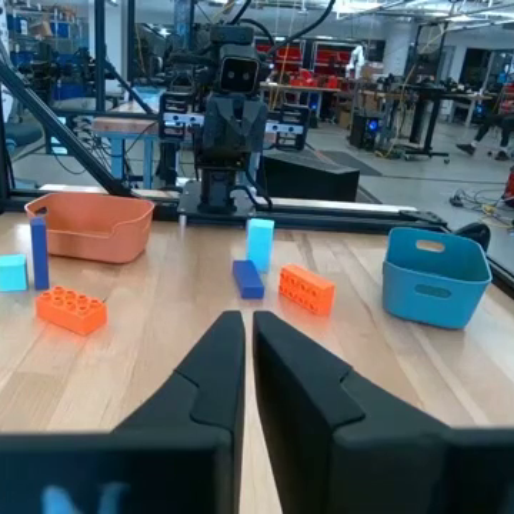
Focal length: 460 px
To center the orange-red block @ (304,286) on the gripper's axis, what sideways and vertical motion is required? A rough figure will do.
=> Right by 0.09 metres, then down by 0.15 metres
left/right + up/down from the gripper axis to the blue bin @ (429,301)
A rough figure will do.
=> Right by 0.21 metres, then down by 0.15 metres
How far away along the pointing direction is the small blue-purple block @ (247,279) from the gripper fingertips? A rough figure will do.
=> Around 0.39 metres
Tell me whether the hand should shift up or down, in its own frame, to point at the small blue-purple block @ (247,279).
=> Down
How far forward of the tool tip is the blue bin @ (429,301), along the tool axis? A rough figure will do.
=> Around 0.32 metres
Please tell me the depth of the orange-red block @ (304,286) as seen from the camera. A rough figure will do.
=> Around 0.49 metres
